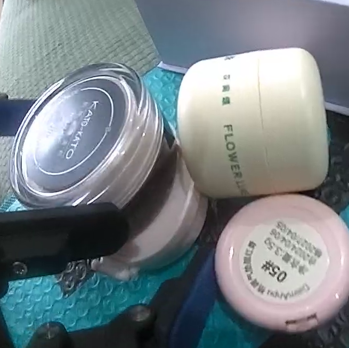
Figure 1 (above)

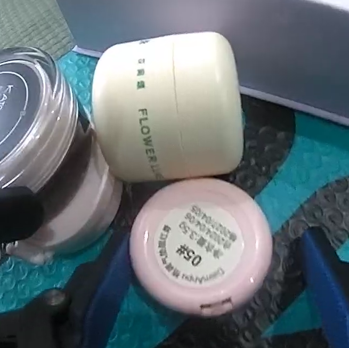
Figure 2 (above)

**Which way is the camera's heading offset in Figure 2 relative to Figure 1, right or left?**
right

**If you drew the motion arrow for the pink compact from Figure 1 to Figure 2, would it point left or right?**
left

